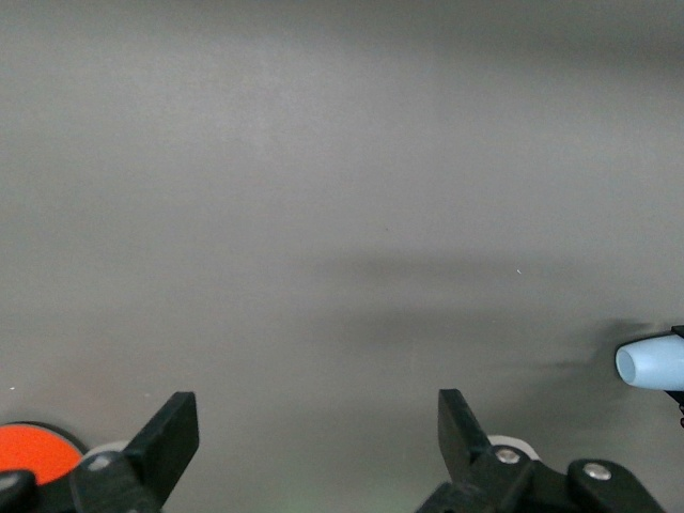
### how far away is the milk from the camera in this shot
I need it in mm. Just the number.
No milk in view.

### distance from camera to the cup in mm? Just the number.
550

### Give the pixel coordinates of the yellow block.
No yellow block visible.

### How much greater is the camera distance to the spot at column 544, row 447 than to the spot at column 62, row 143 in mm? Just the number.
128

